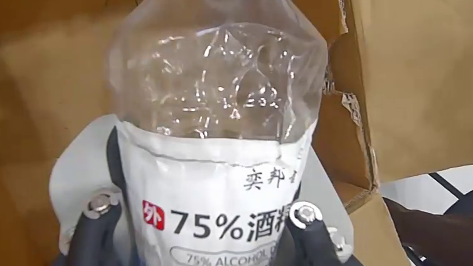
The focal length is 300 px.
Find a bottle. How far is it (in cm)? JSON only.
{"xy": [217, 66], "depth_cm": 7.0}
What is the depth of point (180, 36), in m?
0.07
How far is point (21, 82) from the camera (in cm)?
27.7
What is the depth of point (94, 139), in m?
0.11
